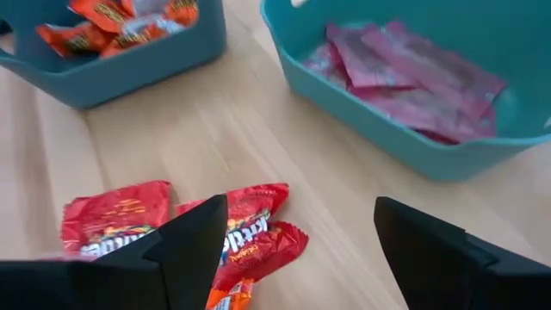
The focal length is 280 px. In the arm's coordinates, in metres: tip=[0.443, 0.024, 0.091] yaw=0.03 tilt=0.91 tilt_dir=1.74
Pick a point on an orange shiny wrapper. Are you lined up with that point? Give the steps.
Orange shiny wrapper: pixel (234, 296)
Where the gripper would land if lowered straight down: (317, 255)
Error right in the picture ≈ -0.051 m
Error up in the picture ≈ -0.027 m
Picture right, in the arm's axes = (cos(yaw), sin(yaw)) = (cos(0.03), sin(0.03)) = (1.000, 0.030)
Picture up, in the arm's axes = (-sin(yaw), cos(yaw)) = (-0.030, 1.000)
Move = error right × picture right + error up × picture up = -0.051 × (1.000, 0.030) + (-0.027) × (-0.030, 1.000) = (-0.050, -0.029) m
Target = tip + move = (0.443, 0.024) + (-0.050, -0.029) = (0.393, -0.005) m
Distance to move = √((-0.050)² + (-0.029)²) = 0.058 m
Lined up (within 0.02 m)? 0.058 ≥ 0.02, so no
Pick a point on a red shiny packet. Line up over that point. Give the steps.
Red shiny packet: pixel (112, 218)
Where the gripper would land if lowered straight down: (317, 255)
Error right in the picture ≈ -0.153 m
Error up in the picture ≈ 0.028 m
Picture right, in the arm's axes = (cos(yaw), sin(yaw)) = (cos(0.03), sin(0.03)) = (1.000, 0.030)
Picture up, in the arm's axes = (-sin(yaw), cos(yaw)) = (-0.030, 1.000)
Move = error right × picture right + error up × picture up = -0.153 × (1.000, 0.030) + 0.028 × (-0.030, 1.000) = (-0.154, 0.023) m
Target = tip + move = (0.443, 0.024) + (-0.154, 0.023) = (0.289, 0.047) m
Distance to move = √((-0.154)² + 0.023²) = 0.156 m
Already lined up (within 0.02 m)? 0.156 ≥ 0.02, so no
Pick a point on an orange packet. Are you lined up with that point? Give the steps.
Orange packet: pixel (83, 39)
Where the gripper would land if lowered straight down: (317, 255)
Error right in the picture ≈ -0.233 m
Error up in the picture ≈ 0.221 m
Picture right, in the arm's axes = (cos(yaw), sin(yaw)) = (cos(0.03), sin(0.03)) = (1.000, 0.030)
Picture up, in the arm's axes = (-sin(yaw), cos(yaw)) = (-0.030, 1.000)
Move = error right × picture right + error up × picture up = -0.233 × (1.000, 0.030) + 0.221 × (-0.030, 1.000) = (-0.240, 0.214) m
Target = tip + move = (0.443, 0.024) + (-0.240, 0.214) = (0.203, 0.238) m
Distance to move = √((-0.240)² + 0.214²) = 0.322 m
Lined up (within 0.02 m)? 0.322 ≥ 0.02, so no
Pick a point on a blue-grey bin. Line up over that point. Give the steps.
Blue-grey bin: pixel (84, 81)
Where the gripper would land if lowered straight down: (317, 255)
Error right in the picture ≈ -0.194 m
Error up in the picture ≈ 0.144 m
Picture right, in the arm's axes = (cos(yaw), sin(yaw)) = (cos(0.03), sin(0.03)) = (1.000, 0.030)
Picture up, in the arm's axes = (-sin(yaw), cos(yaw)) = (-0.030, 1.000)
Move = error right × picture right + error up × picture up = -0.194 × (1.000, 0.030) + 0.144 × (-0.030, 1.000) = (-0.198, 0.138) m
Target = tip + move = (0.443, 0.024) + (-0.198, 0.138) = (0.245, 0.162) m
Distance to move = √((-0.198)² + 0.138²) = 0.241 m
Already lined up (within 0.02 m)? 0.241 ≥ 0.02, so no
